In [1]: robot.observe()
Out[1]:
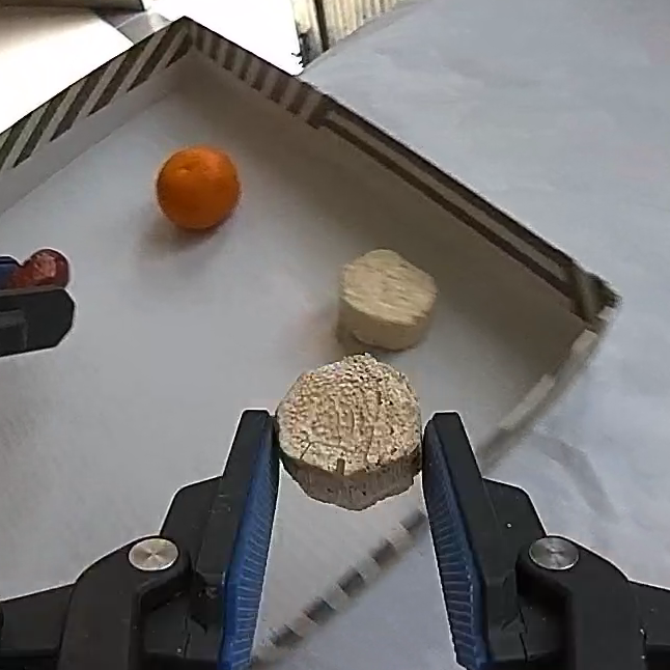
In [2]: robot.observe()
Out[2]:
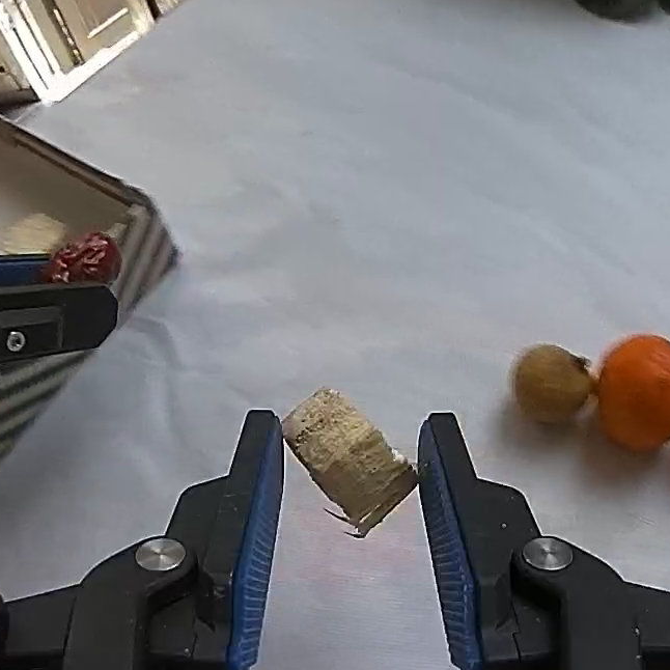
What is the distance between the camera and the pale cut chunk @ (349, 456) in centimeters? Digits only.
11.3
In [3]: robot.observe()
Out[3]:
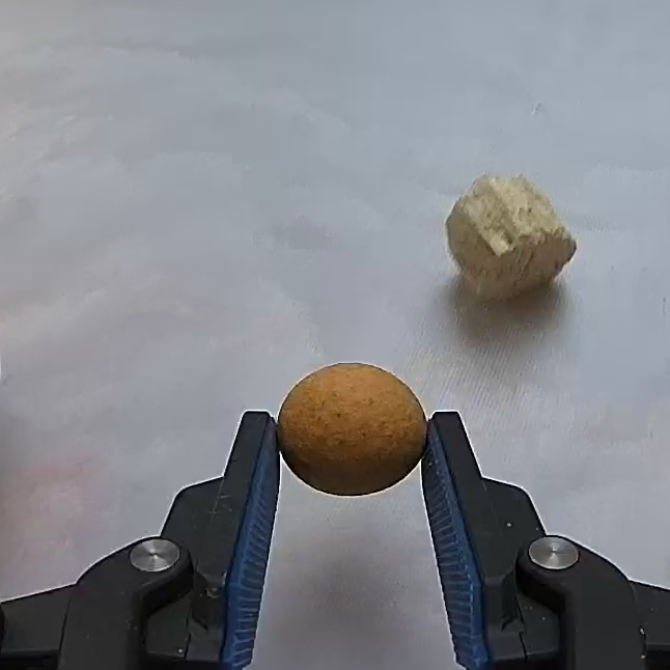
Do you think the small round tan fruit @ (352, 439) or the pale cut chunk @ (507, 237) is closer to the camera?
small round tan fruit
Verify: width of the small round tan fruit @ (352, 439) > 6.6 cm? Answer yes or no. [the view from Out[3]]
no
